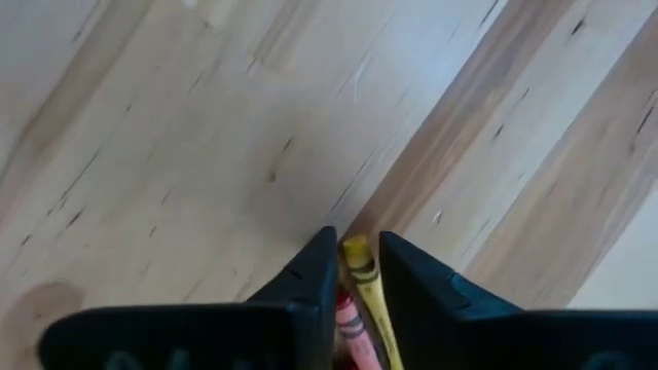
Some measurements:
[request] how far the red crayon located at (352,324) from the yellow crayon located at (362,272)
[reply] 18 millimeters
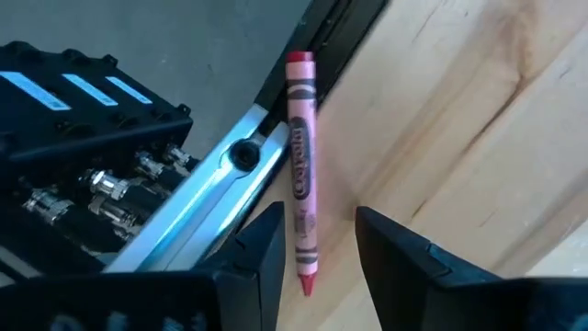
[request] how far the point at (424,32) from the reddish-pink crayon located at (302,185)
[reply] 60 millimeters
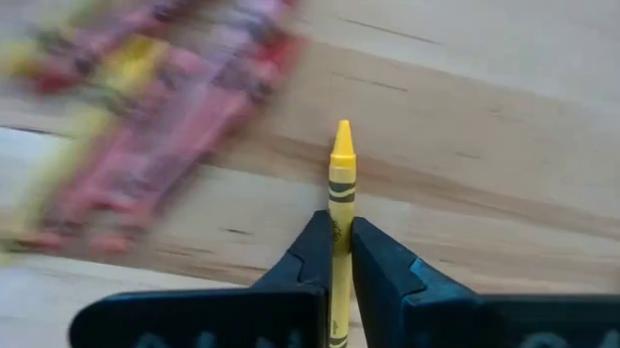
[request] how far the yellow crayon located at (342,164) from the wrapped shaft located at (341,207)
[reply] 14 millimeters
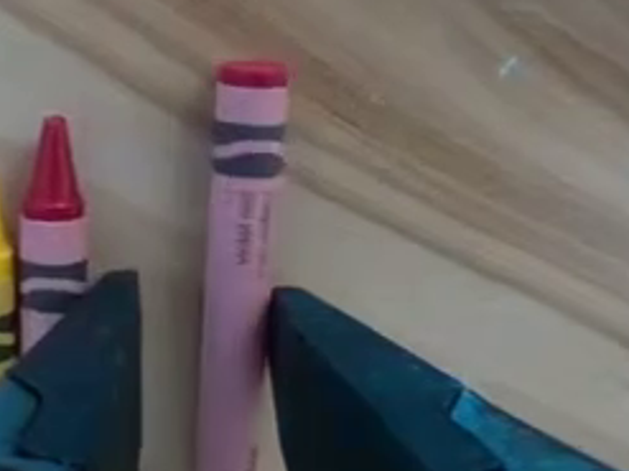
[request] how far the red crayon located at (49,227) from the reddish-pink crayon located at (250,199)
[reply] 25 millimeters
